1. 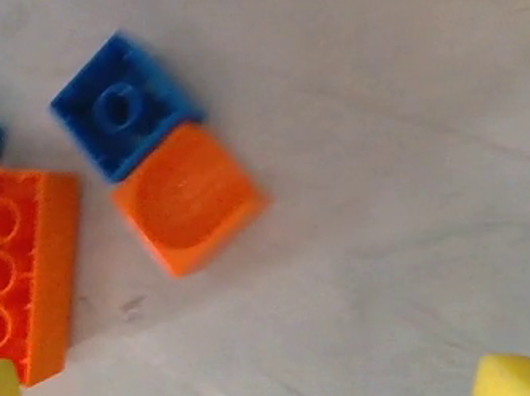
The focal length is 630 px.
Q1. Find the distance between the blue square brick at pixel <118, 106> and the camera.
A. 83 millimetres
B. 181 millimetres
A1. B

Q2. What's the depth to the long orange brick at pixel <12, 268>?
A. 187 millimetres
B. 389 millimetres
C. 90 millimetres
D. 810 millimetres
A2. A

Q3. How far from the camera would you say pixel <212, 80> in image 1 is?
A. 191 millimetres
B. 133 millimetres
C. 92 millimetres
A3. A

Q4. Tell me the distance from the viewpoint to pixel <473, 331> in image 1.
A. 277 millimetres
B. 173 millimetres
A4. B

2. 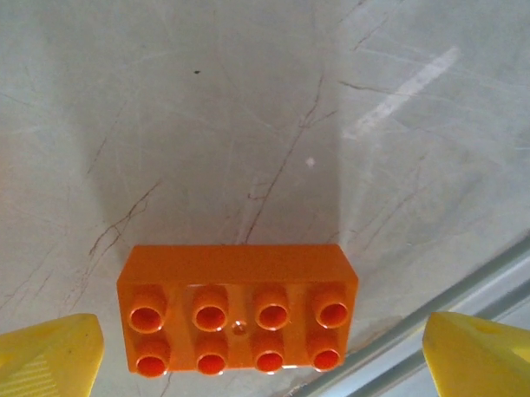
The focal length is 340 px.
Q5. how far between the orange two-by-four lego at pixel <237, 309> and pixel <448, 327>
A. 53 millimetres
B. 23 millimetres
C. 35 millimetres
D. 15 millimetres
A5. A

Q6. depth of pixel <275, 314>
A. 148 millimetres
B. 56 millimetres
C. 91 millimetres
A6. C

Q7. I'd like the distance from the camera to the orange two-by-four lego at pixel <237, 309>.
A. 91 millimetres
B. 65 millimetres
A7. A

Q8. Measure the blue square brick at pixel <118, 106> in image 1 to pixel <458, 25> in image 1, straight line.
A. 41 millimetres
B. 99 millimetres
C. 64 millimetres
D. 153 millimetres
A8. B

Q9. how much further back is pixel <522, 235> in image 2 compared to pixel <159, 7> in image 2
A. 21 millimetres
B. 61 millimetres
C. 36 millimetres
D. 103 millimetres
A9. C

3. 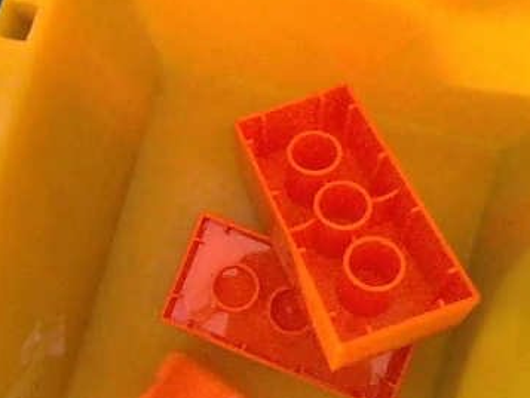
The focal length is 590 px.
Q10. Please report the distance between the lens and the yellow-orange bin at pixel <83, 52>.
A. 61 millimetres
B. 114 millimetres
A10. B

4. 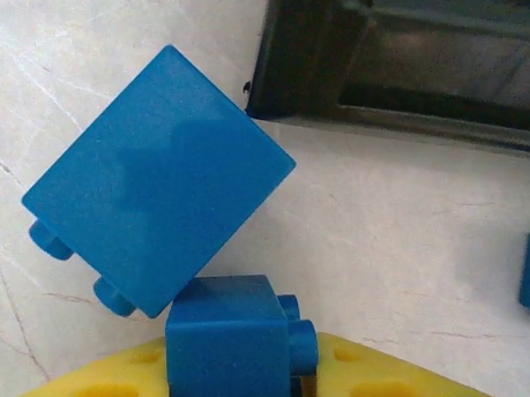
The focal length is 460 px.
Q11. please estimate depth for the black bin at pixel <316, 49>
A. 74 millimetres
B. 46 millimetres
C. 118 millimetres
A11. A

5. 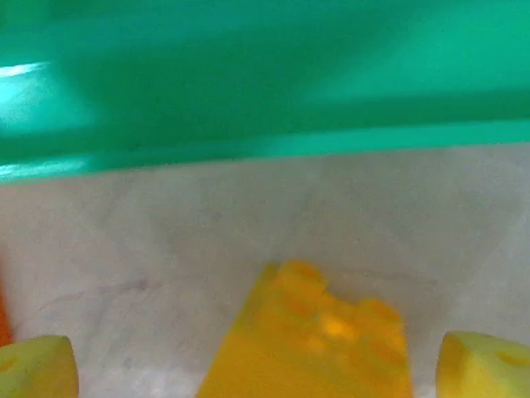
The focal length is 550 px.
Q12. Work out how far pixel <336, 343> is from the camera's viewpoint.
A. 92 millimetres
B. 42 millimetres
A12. A

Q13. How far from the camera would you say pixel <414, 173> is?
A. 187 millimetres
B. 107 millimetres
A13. B

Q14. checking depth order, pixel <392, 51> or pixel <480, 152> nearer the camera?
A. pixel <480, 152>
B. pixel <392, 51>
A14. B

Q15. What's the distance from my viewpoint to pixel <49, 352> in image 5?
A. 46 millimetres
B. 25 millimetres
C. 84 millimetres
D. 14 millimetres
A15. C

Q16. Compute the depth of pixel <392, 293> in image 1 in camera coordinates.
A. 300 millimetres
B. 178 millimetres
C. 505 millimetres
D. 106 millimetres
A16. B

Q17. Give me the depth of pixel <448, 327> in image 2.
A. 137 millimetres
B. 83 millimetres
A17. B

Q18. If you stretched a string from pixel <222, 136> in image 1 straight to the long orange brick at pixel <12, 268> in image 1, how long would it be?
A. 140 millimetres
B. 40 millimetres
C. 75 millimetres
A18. C

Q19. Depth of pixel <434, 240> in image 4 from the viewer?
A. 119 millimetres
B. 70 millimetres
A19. A

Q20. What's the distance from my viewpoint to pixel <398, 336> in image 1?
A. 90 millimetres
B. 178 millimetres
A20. B

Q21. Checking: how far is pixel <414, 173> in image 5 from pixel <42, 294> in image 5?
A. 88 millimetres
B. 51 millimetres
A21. A

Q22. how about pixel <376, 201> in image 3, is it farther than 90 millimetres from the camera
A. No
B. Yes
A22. B

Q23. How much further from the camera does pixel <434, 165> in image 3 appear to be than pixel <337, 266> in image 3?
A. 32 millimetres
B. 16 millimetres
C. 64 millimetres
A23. A

